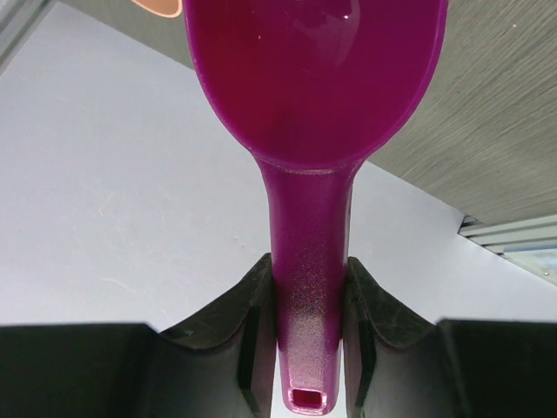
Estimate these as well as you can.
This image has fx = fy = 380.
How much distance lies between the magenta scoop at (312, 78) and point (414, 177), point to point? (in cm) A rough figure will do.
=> 42 cm
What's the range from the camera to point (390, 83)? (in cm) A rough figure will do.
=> 9 cm
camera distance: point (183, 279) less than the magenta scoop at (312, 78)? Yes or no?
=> no
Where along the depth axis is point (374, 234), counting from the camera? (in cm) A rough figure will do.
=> 56 cm
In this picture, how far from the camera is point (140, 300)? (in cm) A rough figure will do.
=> 53 cm
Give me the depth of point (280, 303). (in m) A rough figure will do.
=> 0.12 m
